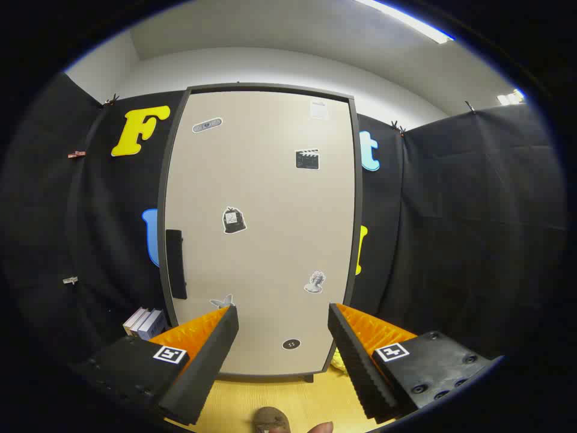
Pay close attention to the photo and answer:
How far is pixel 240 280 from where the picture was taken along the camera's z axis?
367mm

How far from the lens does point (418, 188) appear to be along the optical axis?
2.982 feet

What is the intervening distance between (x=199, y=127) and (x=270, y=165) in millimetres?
195

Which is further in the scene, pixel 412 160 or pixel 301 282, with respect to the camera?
pixel 412 160

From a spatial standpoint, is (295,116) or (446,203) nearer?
(295,116)

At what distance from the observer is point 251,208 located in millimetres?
373

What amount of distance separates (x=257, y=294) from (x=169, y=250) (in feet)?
0.69

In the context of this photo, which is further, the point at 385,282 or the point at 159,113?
the point at 385,282

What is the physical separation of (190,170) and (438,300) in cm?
117.9

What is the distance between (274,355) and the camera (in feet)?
1.23

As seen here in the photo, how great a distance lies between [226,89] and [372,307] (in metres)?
1.39

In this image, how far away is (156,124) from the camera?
72.9cm

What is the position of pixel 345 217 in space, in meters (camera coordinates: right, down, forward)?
(0.120, 0.002, 0.400)

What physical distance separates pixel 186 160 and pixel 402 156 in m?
1.15

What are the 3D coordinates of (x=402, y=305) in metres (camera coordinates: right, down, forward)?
(0.681, 0.587, 0.904)

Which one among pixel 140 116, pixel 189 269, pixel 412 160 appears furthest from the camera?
pixel 412 160

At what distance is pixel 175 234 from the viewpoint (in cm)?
34.5

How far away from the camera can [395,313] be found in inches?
36.87

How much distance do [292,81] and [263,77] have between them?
0.19 meters

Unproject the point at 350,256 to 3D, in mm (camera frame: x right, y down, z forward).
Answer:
(132, 97, 399)

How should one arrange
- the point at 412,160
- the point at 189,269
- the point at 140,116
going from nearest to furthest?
the point at 189,269
the point at 140,116
the point at 412,160

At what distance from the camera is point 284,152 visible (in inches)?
15.14

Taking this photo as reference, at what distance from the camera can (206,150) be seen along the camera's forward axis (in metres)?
0.36
